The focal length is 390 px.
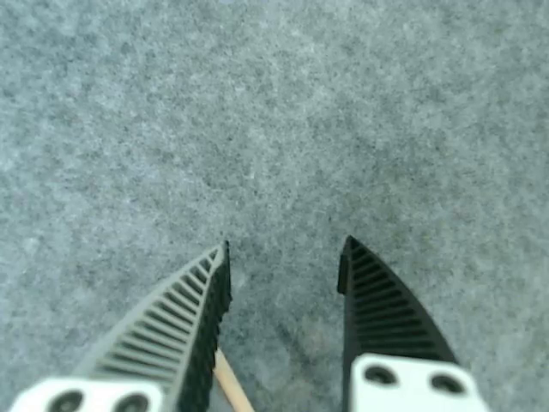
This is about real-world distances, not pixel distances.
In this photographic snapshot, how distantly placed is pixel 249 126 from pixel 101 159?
48 mm

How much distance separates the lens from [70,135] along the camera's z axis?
0.119 m

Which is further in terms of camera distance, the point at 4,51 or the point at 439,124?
the point at 439,124

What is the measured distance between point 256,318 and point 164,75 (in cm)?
8.6

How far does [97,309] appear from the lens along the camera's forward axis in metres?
0.122

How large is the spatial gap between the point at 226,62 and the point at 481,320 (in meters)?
0.135

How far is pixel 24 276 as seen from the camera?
0.386 ft

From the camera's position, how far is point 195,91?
0.126 m

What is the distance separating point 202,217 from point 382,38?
9.0 cm

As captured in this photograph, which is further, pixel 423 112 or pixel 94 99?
pixel 423 112

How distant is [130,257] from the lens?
0.406ft

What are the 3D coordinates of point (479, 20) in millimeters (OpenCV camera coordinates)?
(78, -71, 147)

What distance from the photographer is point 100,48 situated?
12.0cm

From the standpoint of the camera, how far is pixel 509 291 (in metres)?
0.153

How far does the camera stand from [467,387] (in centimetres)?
7.1

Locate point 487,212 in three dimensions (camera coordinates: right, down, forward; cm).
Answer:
(8.3, 0.2, 15.0)

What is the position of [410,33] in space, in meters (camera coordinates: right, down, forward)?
(0.050, -0.064, 0.142)

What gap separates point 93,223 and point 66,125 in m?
0.031

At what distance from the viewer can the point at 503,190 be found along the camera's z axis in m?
0.151

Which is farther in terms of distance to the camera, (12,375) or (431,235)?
(431,235)
